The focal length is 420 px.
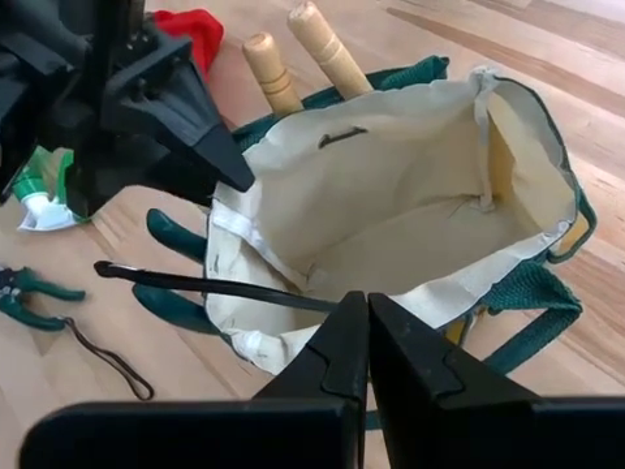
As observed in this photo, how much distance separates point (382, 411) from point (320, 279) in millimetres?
251

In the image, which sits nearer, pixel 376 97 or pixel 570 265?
pixel 376 97

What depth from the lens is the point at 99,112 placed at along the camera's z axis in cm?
20.8

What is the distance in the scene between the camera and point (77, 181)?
253 millimetres

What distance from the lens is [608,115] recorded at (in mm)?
311

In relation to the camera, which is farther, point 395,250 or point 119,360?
point 119,360

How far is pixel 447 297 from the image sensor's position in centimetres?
18.7

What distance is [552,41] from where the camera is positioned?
0.345 m

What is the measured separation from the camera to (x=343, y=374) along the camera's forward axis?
0.208 feet

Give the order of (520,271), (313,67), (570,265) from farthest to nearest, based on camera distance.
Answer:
(313,67) > (570,265) > (520,271)

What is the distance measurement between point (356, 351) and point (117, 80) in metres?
0.169

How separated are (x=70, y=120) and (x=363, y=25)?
31.0 centimetres

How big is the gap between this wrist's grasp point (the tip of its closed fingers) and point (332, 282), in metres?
0.226

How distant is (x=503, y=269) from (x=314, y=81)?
0.988 feet

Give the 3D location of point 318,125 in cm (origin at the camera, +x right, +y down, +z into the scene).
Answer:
(0.4, -6.0, 23.1)

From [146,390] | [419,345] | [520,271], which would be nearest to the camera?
[419,345]

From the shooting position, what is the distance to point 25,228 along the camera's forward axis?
0.474 meters

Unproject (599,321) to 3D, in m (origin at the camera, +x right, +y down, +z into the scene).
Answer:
(0.194, 0.059, 0.273)

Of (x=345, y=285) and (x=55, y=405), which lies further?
(x=55, y=405)

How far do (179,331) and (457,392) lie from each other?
0.361 metres

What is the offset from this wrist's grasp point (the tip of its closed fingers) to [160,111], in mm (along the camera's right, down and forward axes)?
(-86, -76, 91)

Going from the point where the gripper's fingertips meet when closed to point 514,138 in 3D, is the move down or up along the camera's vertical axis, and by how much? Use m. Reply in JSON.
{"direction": "up", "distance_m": 0.067}

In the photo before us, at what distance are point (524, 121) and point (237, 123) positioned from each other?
30.1 cm

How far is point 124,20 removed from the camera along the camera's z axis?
17.2 cm

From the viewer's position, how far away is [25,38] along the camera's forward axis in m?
0.183

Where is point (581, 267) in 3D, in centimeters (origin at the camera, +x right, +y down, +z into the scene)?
(18.9, 2.3, 28.6)

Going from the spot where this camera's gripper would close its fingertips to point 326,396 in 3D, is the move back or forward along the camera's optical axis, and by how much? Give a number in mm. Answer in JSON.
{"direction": "back", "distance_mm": 51}
